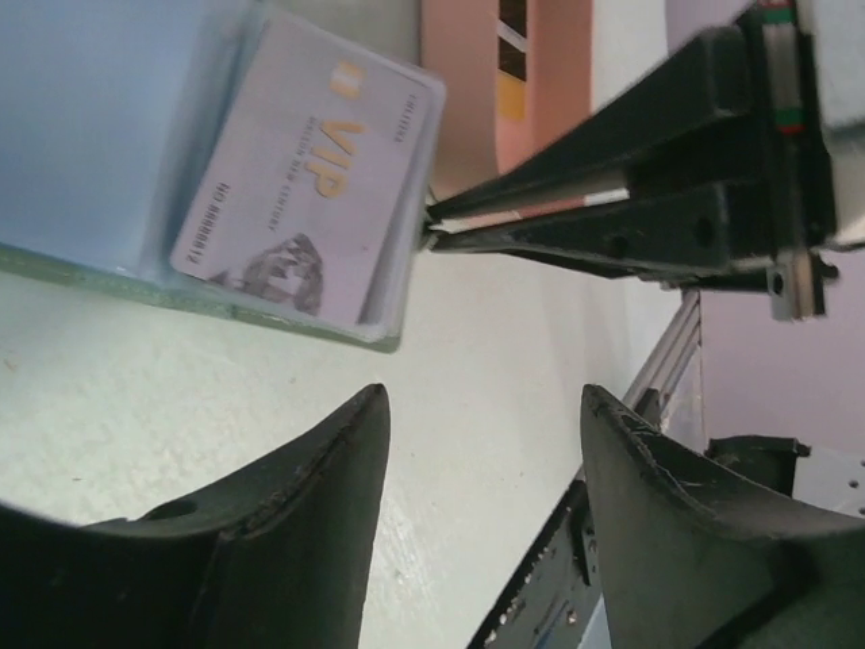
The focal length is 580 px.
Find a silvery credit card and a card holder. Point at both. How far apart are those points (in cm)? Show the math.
Silvery credit card: pixel (302, 188), depth ≈ 17.7 cm
Card holder: pixel (75, 91), depth ≈ 14.5 cm
Difference in the image plane ≈ 5.1 cm
Depth difference = 17.7 − 14.5 = 3.2 cm
Distance = √(difference in the image plane² + depth difference²) = √(5.1² + 3.2²) = 6.0 cm
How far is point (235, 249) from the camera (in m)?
0.168
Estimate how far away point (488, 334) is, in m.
0.322
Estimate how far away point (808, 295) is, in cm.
14.2
